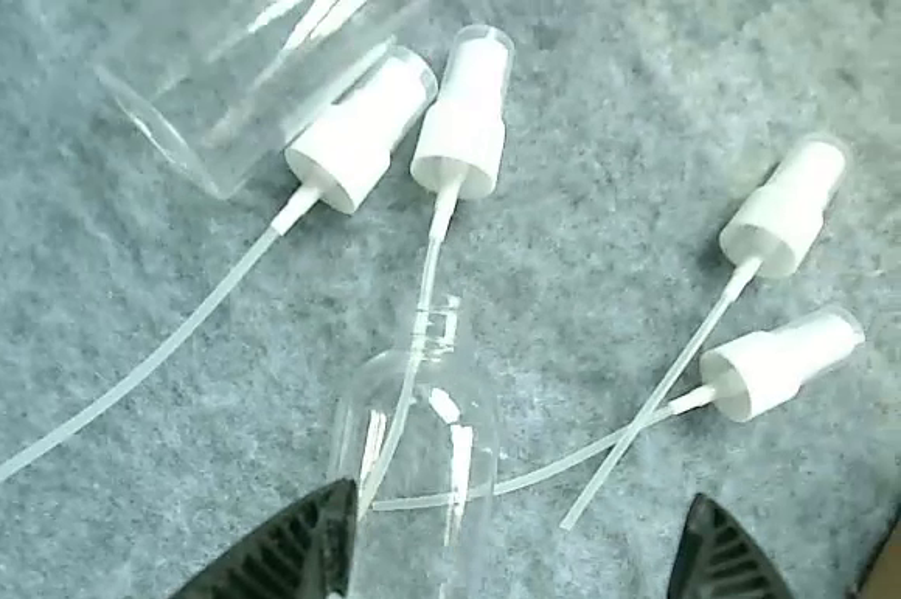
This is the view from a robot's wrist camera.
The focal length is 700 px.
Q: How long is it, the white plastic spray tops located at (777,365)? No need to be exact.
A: About 5 centimetres, I think.
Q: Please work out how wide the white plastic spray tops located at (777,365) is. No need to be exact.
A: Approximately 2 centimetres.
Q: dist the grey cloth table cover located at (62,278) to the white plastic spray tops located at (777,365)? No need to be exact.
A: ~19 centimetres
